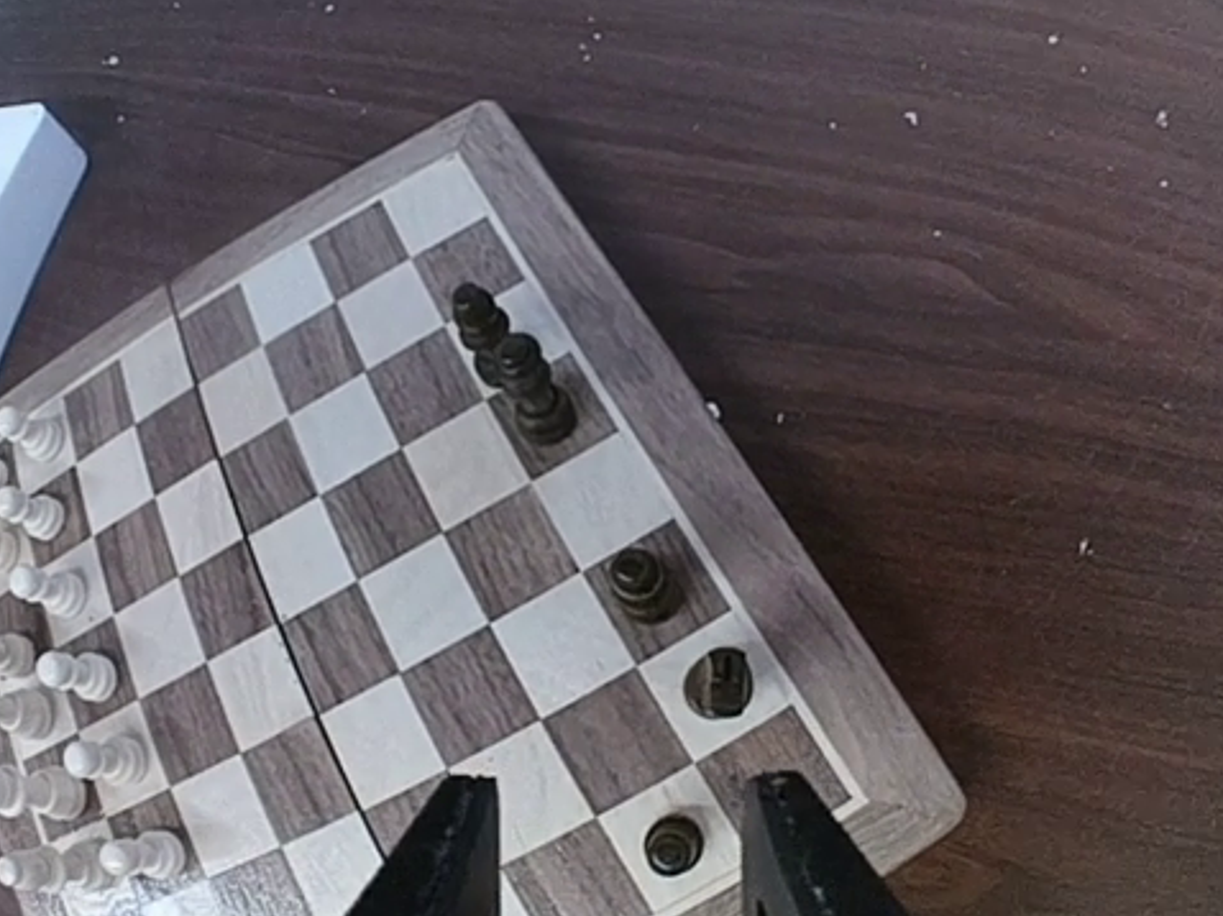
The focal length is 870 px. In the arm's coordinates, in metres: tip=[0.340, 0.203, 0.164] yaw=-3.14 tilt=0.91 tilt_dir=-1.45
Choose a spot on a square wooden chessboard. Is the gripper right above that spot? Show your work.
Square wooden chessboard: at (351, 602)
Where the gripper would land: (694, 790)
Error right in the picture: about -0.097 m
Error up in the picture: about 0.053 m
Picture right, in the arm's axes = (cos(yaw), sin(yaw)) = (cos(-3.14), sin(-3.14)) = (-1.000, -0.002)
Picture up, in the arm's axes = (-sin(yaw), cos(yaw)) = (0.002, -1.000)
Move = error right * picture right + error up * picture up = -0.097 * (-1.000, -0.002) + 0.053 * (0.002, -1.000) = (0.097, -0.053) m
Target = tip + move = (0.340, 0.203) + (0.097, -0.053) = (0.437, 0.150) m
Distance to move = sqrt(0.097^2 + (-0.053)^2) = 0.111 m
Lined up (within 0.02 m)? 0.111 >= 0.02, so no
